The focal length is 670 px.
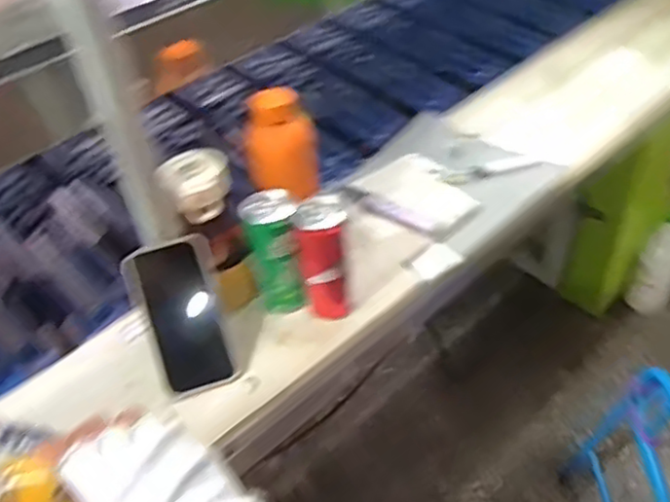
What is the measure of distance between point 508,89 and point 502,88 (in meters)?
0.012

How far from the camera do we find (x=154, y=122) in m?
1.216

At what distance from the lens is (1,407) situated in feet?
2.451

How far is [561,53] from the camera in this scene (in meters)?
1.206

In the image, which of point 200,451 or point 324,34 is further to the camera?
point 324,34

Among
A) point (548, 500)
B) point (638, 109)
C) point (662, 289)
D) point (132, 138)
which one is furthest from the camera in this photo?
point (662, 289)

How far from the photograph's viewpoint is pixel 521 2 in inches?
59.28

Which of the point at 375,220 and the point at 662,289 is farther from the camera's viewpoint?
the point at 662,289

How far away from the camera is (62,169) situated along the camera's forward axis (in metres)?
1.138

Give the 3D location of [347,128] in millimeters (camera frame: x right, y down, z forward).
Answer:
(22, -213, 1178)

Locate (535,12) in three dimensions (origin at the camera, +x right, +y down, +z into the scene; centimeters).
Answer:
(45.1, -53.8, 150.1)

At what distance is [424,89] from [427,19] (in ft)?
0.883

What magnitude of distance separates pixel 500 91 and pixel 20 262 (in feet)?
3.048

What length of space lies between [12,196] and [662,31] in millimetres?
1209

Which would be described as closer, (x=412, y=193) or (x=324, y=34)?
(x=412, y=193)

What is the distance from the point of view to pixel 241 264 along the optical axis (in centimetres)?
80.7

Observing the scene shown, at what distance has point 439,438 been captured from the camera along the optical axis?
56.83 inches

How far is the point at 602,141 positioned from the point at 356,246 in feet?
1.427

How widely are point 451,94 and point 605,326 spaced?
782mm

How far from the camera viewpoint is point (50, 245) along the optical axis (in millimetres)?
1065

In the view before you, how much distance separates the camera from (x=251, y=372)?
75.1cm

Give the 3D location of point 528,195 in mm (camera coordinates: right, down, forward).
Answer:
(273, -79, 941)

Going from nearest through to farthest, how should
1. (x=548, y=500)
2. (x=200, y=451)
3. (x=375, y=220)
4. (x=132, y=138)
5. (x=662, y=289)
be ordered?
1. (x=200, y=451)
2. (x=375, y=220)
3. (x=132, y=138)
4. (x=548, y=500)
5. (x=662, y=289)
